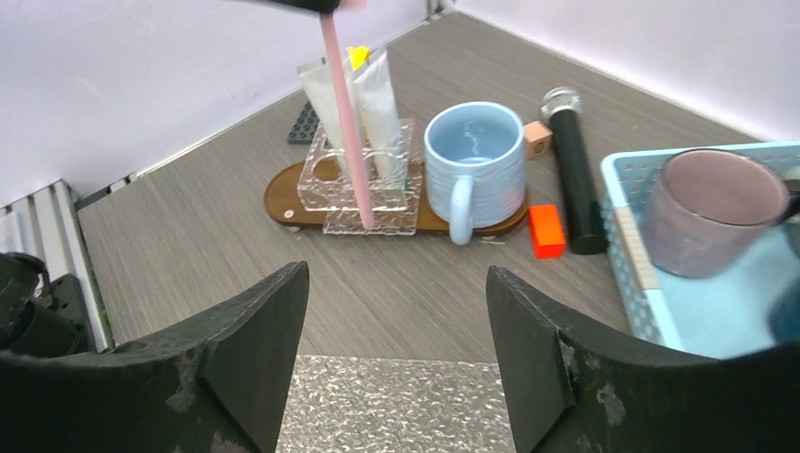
The left-right offset of the blue basket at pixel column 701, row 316 with respect to the end effector is 0.266 metres to the right.
The along-axis distance from the fingertips to the blue basket works out to 0.085 metres.
The brown wooden tray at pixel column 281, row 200 is located 0.362 metres from the end effector's fingertips.
